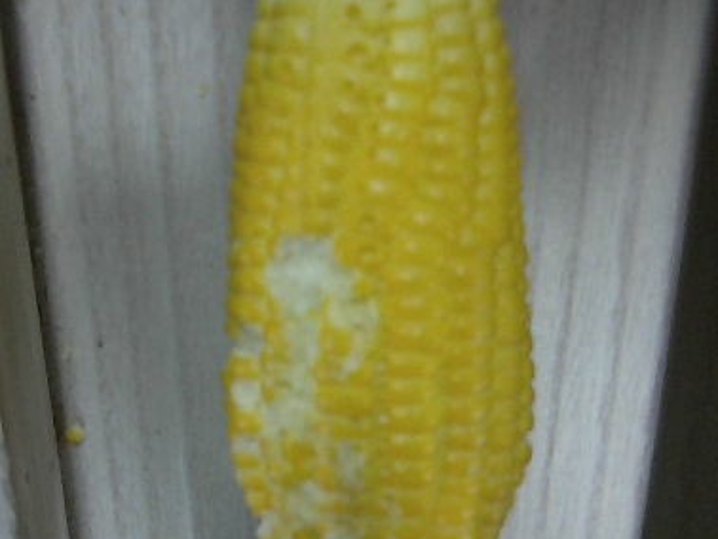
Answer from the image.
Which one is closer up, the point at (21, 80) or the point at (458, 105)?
the point at (458, 105)
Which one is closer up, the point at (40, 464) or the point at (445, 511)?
the point at (445, 511)
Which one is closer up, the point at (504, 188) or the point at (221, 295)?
the point at (504, 188)
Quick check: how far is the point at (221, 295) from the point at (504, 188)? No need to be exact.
around 3 inches
